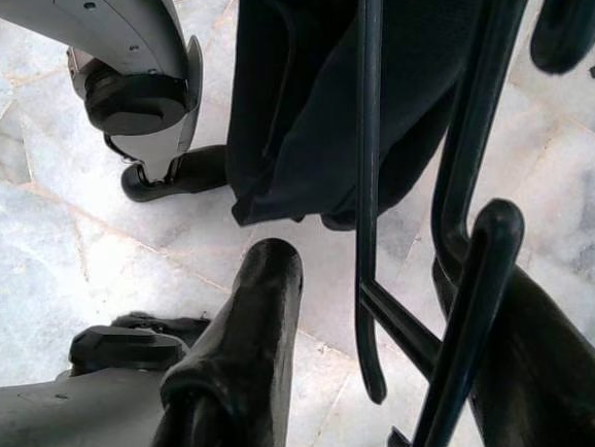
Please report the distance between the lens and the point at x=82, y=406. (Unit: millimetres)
195 mm

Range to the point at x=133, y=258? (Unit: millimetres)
635 mm

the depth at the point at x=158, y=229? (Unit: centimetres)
64.5 cm

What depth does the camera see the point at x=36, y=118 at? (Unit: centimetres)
65.5 cm

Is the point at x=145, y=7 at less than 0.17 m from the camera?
no

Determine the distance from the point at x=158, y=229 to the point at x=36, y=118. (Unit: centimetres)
26.1 cm

